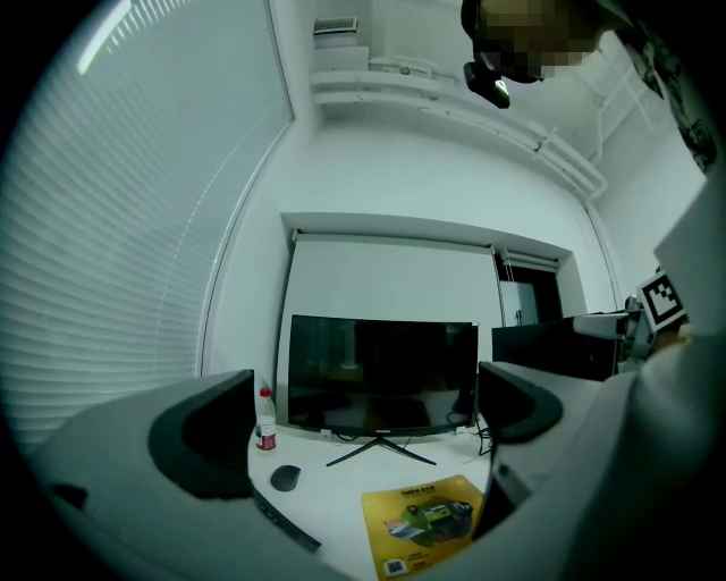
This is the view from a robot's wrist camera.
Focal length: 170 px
### Depth of the point at [452, 266] from the viewer? [centimetres]
94.8 centimeters

### The point at [499, 302] vs the point at [477, 144], which is nearer the lens?
The point at [499, 302]

### For the log: distance between the point at [408, 148] and the point at [499, 302]? [centimetres]
126.1 centimeters

### What's the camera depth reading for the point at [348, 300]? [centimetres]
87.1 centimeters

### the point at [412, 319] vs the point at [408, 148], which is further away
The point at [408, 148]

### Checking: how far is the point at [508, 160] from my camera right now? [centimetres]
116.4 centimeters

### what's the real distance the point at [452, 266] to the point at [412, 319]
[centimetres]
40.6 centimeters

